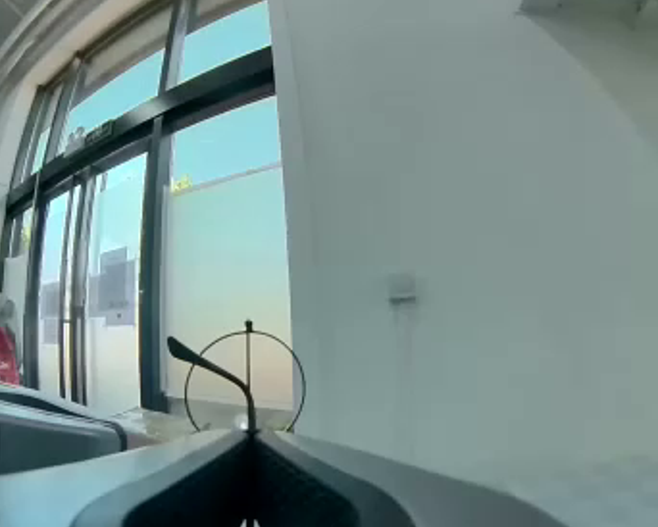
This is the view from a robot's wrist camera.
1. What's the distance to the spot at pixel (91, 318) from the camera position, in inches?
61.4 in
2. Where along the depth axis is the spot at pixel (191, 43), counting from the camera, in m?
1.902 m
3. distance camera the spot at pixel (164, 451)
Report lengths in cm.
7.1 cm
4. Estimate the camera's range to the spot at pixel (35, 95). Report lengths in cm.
234.0 cm
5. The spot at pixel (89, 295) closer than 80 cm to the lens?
No
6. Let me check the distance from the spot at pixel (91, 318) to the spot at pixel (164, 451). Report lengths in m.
2.197 m
